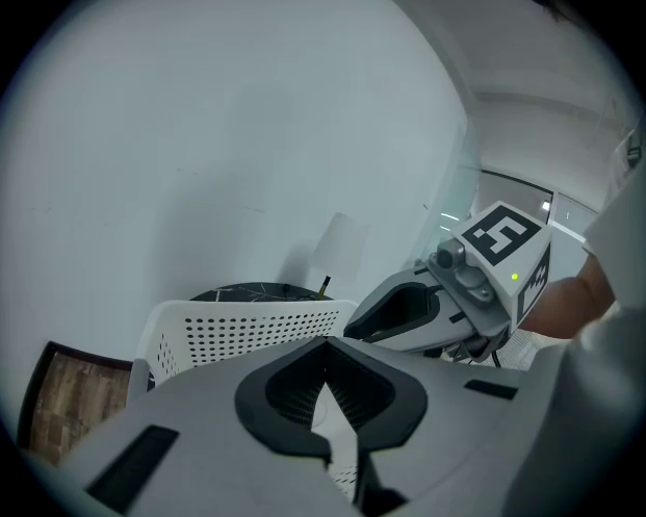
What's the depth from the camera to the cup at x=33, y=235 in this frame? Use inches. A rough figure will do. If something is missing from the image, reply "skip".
skip
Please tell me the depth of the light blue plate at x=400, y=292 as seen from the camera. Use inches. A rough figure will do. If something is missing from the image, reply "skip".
skip
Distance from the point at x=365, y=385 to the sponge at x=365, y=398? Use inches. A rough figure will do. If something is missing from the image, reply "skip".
skip
